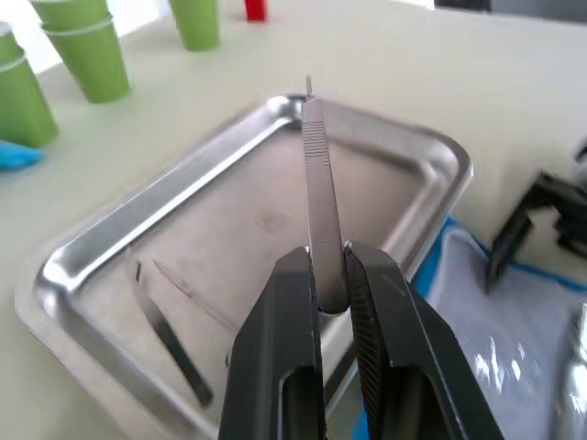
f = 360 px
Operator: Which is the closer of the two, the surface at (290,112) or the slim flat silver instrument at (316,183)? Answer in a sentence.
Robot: The slim flat silver instrument at (316,183) is closer.
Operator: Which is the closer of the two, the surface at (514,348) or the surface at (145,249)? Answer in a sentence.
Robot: The surface at (514,348) is closer.
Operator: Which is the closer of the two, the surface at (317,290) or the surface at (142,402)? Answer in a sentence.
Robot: The surface at (317,290) is closer.
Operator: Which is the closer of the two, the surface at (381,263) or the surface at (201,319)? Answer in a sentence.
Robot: The surface at (381,263) is closer.
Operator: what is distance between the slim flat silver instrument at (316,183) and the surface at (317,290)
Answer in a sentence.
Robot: My estimate is 38 millimeters.
